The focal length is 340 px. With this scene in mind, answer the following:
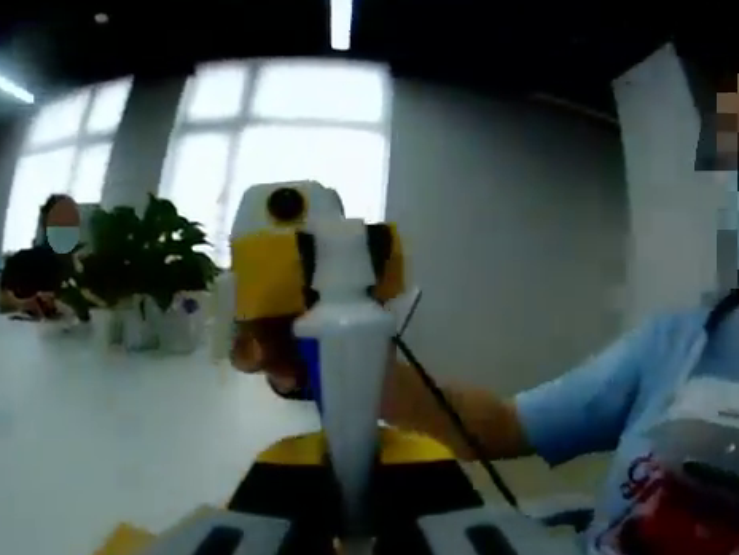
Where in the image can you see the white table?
(26, 445)

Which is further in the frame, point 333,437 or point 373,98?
point 373,98

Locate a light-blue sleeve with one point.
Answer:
[583, 399]

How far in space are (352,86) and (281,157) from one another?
812 millimetres

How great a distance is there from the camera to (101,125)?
2.102 m

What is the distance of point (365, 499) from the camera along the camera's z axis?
82 mm

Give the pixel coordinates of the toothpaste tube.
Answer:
[347, 364]

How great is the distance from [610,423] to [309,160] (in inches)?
94.59

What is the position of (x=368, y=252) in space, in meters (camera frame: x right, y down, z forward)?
(0.000, -0.006, 0.085)

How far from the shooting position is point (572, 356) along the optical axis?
2.438 meters

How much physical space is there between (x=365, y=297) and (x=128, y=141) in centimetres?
313.5

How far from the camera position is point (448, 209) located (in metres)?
2.359

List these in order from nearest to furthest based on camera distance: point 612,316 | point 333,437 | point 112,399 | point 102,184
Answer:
1. point 333,437
2. point 112,399
3. point 102,184
4. point 612,316

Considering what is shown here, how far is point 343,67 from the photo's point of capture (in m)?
2.328

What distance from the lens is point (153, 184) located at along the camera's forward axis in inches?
85.06

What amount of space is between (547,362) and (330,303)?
9.400 ft

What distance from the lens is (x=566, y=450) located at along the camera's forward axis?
0.936 ft

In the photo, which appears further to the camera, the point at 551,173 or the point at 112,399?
the point at 551,173

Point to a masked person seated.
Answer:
(50, 267)

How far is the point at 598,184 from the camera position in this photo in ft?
7.959

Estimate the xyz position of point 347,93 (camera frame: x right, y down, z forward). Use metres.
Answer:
(-0.157, -1.447, 2.335)
